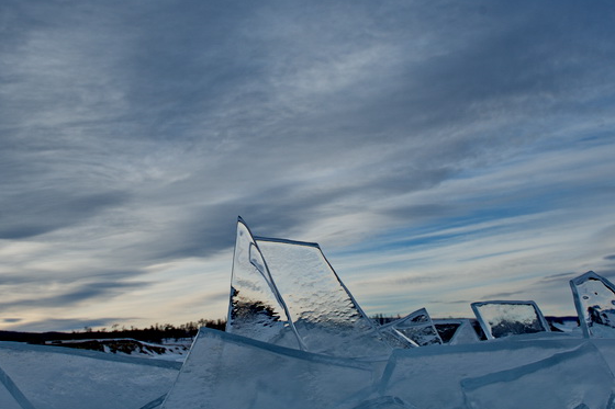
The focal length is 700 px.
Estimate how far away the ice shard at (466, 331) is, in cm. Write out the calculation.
Edge pixels: (449, 339), (481, 339)
True size ≈ 17.9 cm
Size in the image = 481 − 449 = 32 px
Distance from the camera = focal length × true size / size in the image = 700 × 17.9 / 32 = 391.6 cm
